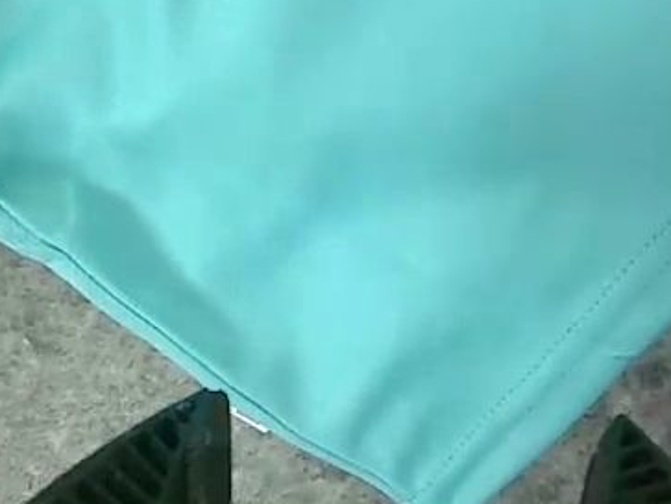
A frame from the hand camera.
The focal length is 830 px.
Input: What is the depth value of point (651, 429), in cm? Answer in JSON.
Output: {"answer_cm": 23.1}
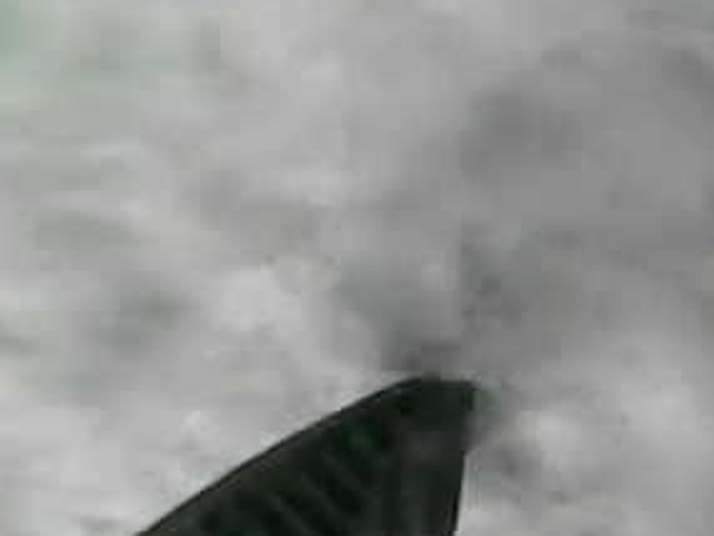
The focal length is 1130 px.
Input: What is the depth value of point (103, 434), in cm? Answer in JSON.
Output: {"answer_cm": 15.5}
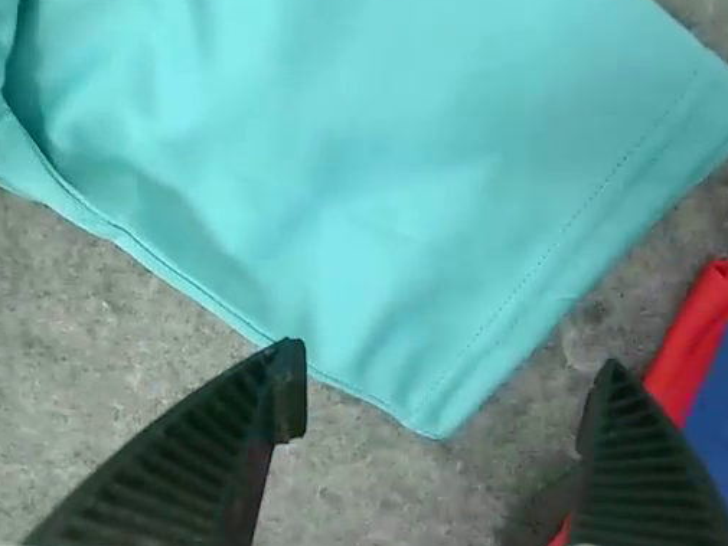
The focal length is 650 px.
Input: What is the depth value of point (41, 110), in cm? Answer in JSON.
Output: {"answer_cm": 18.2}
